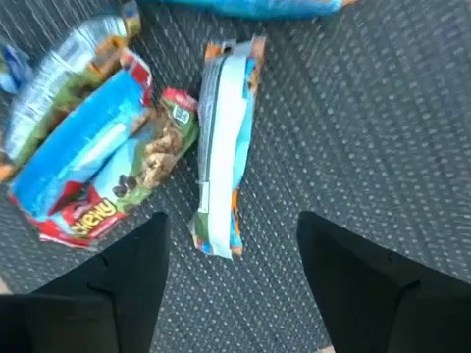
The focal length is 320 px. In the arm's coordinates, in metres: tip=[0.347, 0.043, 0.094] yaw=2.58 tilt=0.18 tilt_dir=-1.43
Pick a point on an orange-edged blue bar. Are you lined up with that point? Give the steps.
Orange-edged blue bar: pixel (221, 147)
Spot straight below the gripper: (245, 172)
Offset right in the picture ≈ -0.013 m
Offset up in the picture ≈ 0.017 m
Picture right, in the arm's axes = (cos(yaw), sin(yaw)) = (cos(2.58), sin(2.58)) = (-0.846, 0.533)
Picture up, in the arm's axes = (-sin(yaw), cos(yaw)) = (-0.533, -0.846)
Move = offset right * picture right + offset up * picture up = -0.013 * (-0.846, 0.533) + 0.017 * (-0.533, -0.846) = (0.002, -0.021) m
New position = tip + move = (0.347, 0.043) + (0.002, -0.021) = (0.349, 0.022) m
Length of the move = sqrt(0.002^2 + (-0.021)^2) = 0.021 m
Lined up (within 0.02 m)? 0.021 >= 0.02, so no
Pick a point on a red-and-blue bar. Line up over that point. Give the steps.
Red-and-blue bar: pixel (99, 161)
Spot straight below the gripper: (245, 172)
Offset right in the picture ≈ -0.088 m
Offset up in the picture ≈ 0.006 m
Picture right, in the arm's axes = (cos(yaw), sin(yaw)) = (cos(2.58), sin(2.58)) = (-0.846, 0.533)
Picture up, in the arm's axes = (-sin(yaw), cos(yaw)) = (-0.533, -0.846)
Move = offset right * picture right + offset up * picture up = -0.088 * (-0.846, 0.533) + 0.006 * (-0.533, -0.846) = (0.071, -0.052) m
New position = tip + move = (0.347, 0.043) + (0.071, -0.052) = (0.418, -0.009) m
Length of the move = sqrt(0.071^2 + (-0.052)^2) = 0.088 m
Lined up before moving (within 0.02 m)? 0.088 >= 0.02, so no
